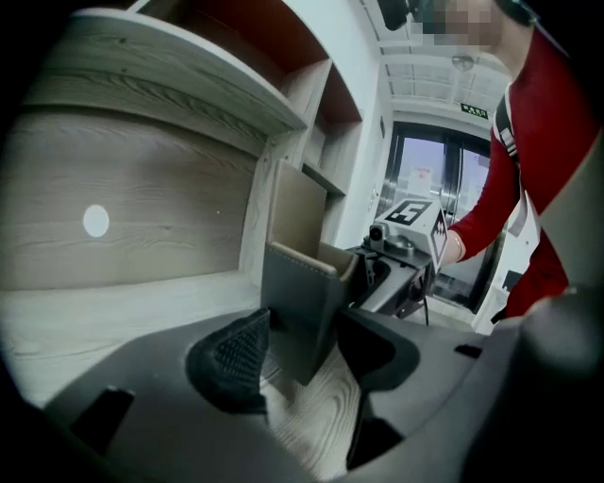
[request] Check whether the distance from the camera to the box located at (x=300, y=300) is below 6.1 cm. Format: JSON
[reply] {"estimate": false}
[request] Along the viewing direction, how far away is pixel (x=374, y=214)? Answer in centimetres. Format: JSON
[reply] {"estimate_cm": 184}
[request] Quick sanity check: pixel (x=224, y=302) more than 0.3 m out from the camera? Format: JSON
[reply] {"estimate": false}
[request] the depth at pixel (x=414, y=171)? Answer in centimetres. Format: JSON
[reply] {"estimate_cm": 163}
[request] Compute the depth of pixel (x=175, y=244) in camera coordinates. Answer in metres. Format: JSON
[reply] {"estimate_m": 0.21}
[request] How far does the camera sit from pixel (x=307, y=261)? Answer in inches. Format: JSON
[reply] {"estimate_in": 3}
